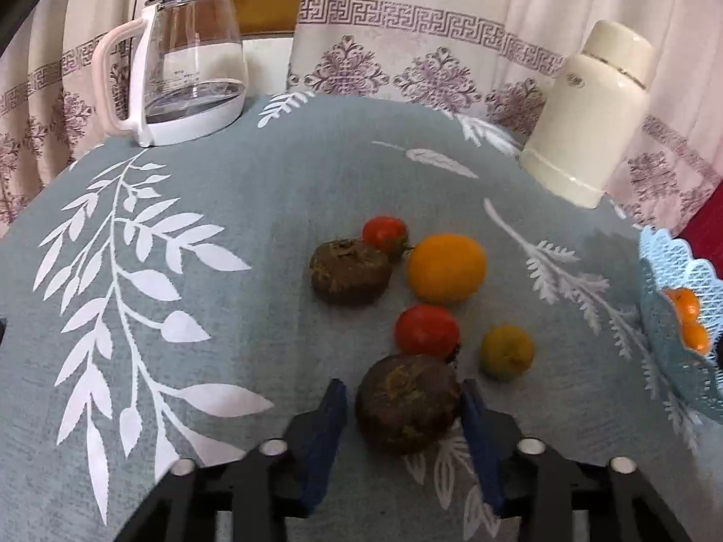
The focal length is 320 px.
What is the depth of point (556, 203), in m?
0.307
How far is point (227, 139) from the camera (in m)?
0.259
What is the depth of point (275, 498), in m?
0.061
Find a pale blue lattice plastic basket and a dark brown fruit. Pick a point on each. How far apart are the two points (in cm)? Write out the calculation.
Pale blue lattice plastic basket: at (667, 263), depth ≈ 23.8 cm
Dark brown fruit: at (407, 404), depth ≈ 10.7 cm
Offset across the image ≈ 28.6 cm
Depth offset = 23.8 - 10.7 = 13.1 cm
Straight-line distance = √(offset across the image² + depth offset²) = √(28.6² + 13.1²) = 31.5 cm
